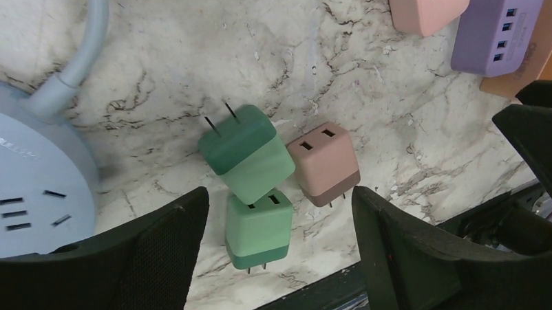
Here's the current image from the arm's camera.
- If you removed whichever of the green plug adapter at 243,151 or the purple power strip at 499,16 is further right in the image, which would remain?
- the green plug adapter
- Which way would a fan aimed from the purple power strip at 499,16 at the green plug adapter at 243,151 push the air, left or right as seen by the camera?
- left
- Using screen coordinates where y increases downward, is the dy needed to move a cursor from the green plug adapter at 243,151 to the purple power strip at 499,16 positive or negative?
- negative
